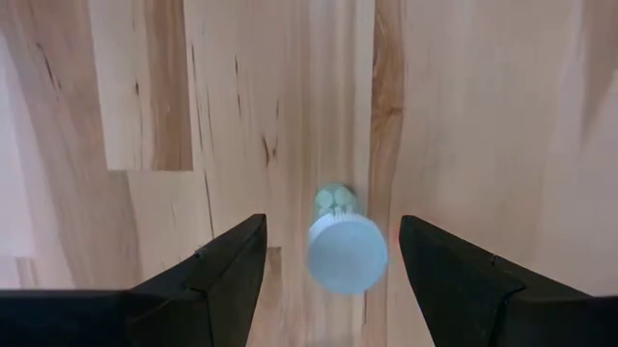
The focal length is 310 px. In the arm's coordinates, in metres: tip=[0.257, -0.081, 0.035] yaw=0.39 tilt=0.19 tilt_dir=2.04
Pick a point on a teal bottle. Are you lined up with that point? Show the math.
Teal bottle: at (347, 242)
Spot straight below the gripper: (339, 230)
Error right in the picture ≈ 0.002 m
Error up in the picture ≈ -0.002 m
Picture right, in the arm's axes = (cos(yaw), sin(yaw)) = (cos(0.39), sin(0.39)) = (0.925, 0.380)
Picture up, in the arm's axes = (-sin(yaw), cos(yaw)) = (-0.380, 0.925)
Move = error right × picture right + error up × picture up = 0.002 × (0.925, 0.380) + (-0.002) × (-0.380, 0.925) = (0.003, -0.001) m
Goal = tip + move = (0.257, -0.081) + (0.003, -0.001) = (0.260, -0.082) m
Length of the move = √(0.003² + (-0.001)²) = 0.003 m
Lined up (within 0.02 m)? 0.003 < 0.02, so yes
